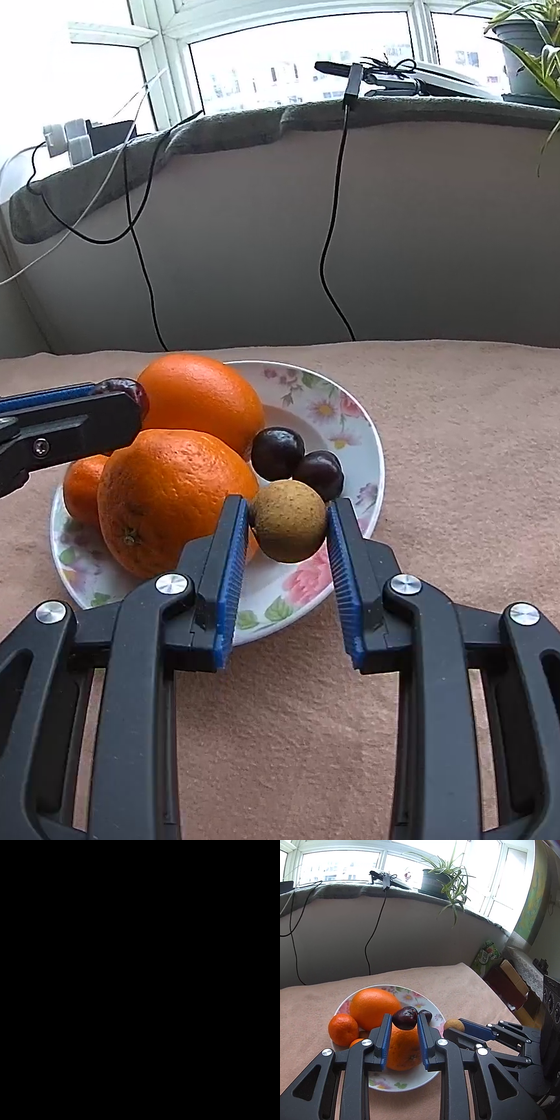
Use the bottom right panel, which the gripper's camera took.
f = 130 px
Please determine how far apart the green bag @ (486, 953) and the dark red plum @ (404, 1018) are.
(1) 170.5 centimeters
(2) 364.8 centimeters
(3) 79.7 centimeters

3

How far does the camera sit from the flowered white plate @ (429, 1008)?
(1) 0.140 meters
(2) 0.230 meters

2

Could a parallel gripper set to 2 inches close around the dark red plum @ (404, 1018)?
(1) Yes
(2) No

1

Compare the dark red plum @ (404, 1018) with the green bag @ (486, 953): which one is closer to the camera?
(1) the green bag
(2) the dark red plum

2

